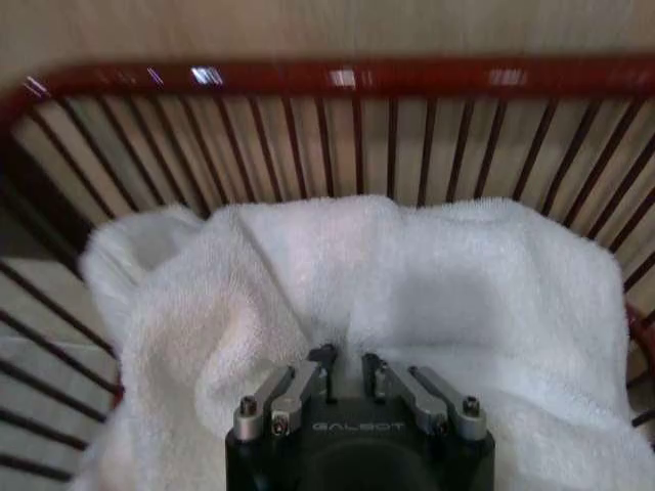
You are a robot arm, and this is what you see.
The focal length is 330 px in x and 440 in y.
For the log: distance between the hamper seen at (x=306, y=80) and the spot at (x=431, y=318) (m)? Round it. Answer in JSON. -> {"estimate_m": 0.12}
How far is the hamper seen at (x=306, y=80) from me, looking through this camera (m)? Round it. Answer in JSON. -> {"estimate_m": 0.17}
Estimate the camera's range to the spot at (x=531, y=303). (Unit: m) Round it. Answer in JSON. -> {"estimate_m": 0.17}
How far apart are the spot at (x=89, y=82) and the spot at (x=132, y=23) in real space, point to point (m)? Round it. Answer in JSON. -> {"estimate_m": 0.04}
